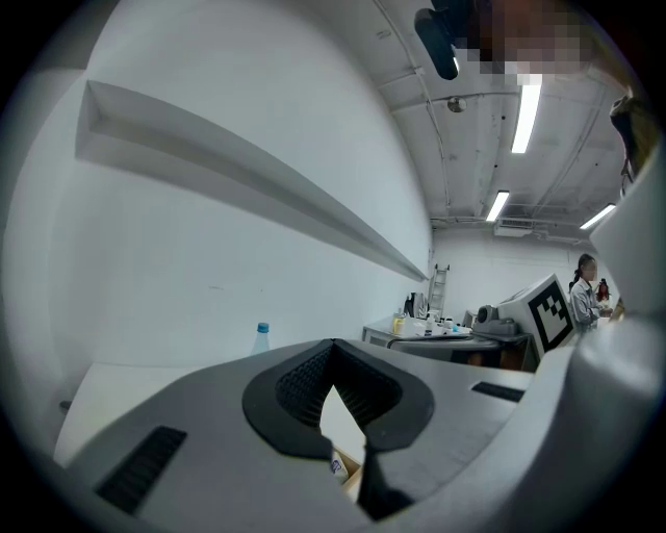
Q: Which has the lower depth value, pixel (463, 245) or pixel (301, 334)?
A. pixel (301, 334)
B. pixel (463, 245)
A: A.
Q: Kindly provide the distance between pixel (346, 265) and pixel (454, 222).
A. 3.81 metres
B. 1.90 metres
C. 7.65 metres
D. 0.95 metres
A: A.
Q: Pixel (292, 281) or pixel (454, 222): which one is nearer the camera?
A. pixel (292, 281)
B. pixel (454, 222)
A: A.
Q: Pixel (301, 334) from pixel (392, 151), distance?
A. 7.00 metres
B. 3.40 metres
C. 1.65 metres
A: C.
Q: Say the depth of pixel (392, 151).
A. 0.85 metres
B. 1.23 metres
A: B.
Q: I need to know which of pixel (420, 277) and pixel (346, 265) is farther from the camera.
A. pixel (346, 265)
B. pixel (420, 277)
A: B.
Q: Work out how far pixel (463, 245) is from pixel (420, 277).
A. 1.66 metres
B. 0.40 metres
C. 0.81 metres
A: A.
